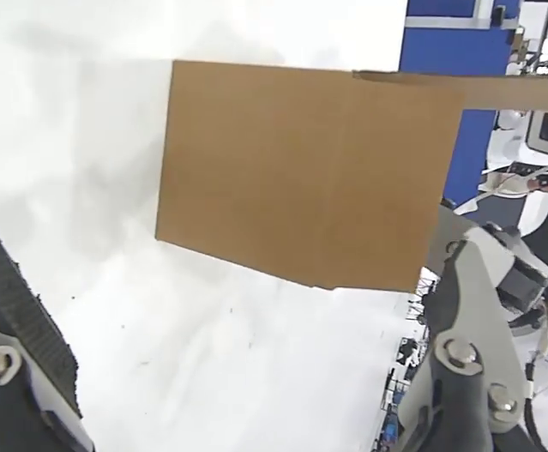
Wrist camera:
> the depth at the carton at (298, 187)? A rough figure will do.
16 cm
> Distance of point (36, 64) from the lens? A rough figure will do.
12 cm
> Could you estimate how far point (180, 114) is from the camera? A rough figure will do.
18 cm
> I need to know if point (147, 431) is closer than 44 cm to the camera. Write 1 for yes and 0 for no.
1
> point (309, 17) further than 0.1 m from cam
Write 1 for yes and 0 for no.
1
